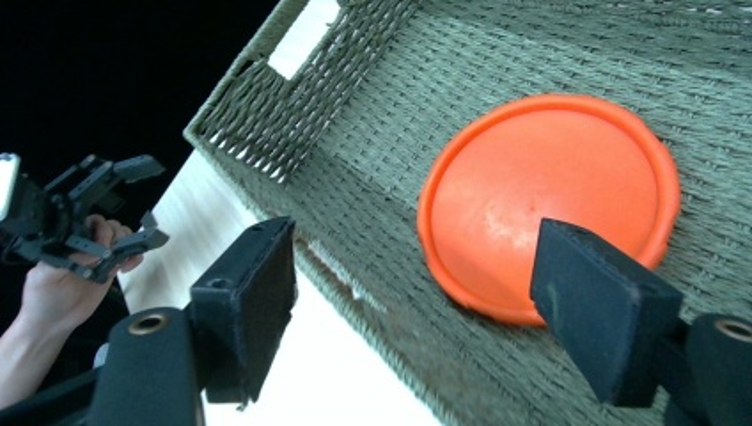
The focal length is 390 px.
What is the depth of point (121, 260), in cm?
35.2
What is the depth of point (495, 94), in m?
0.301
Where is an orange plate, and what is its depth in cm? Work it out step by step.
Location: (559, 157)
Edges: (427, 264), (660, 143)
Apparent size = √((660 - 427)² + (264 - 143)²) = 263 px
Real size ≈ 14.9 cm
Distance = focal length × real size / apparent size = 390 × 14.9 / 263 = 22.1 cm
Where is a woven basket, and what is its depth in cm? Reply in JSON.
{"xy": [343, 130], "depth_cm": 38.0}
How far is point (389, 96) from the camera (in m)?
0.363
